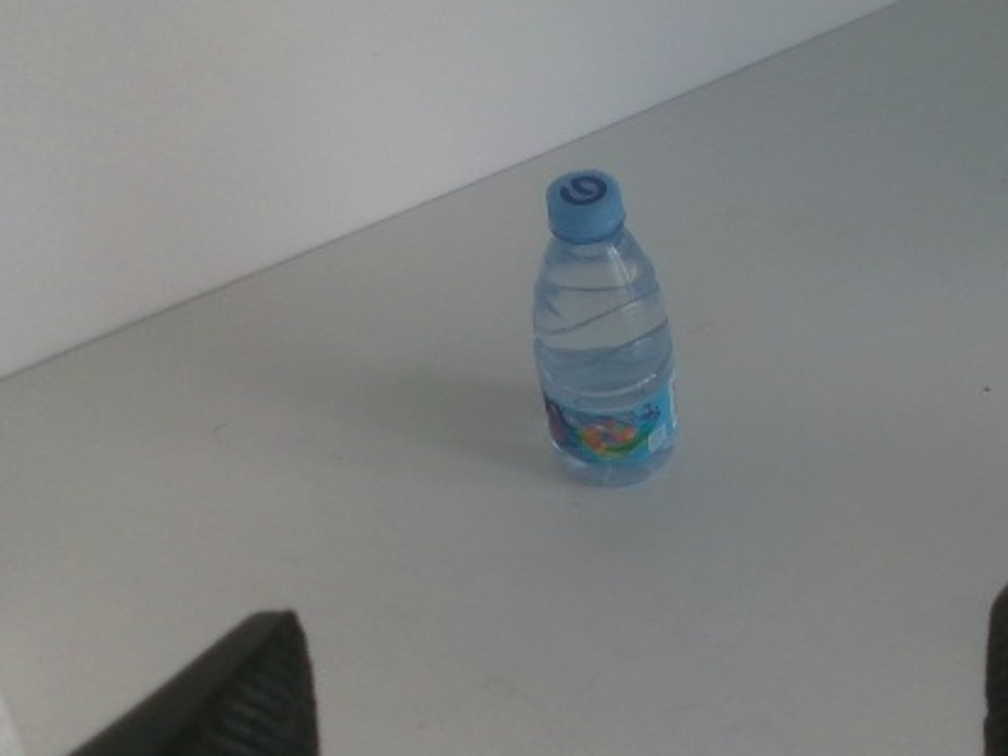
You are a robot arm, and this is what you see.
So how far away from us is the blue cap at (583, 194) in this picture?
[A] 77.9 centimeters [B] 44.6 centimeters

[B]

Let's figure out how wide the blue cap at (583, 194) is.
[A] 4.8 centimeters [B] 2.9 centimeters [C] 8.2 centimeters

[B]

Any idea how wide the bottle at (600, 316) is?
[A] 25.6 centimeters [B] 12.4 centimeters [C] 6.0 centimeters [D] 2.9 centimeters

[C]

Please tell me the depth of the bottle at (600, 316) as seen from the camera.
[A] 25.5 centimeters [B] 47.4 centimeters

[B]

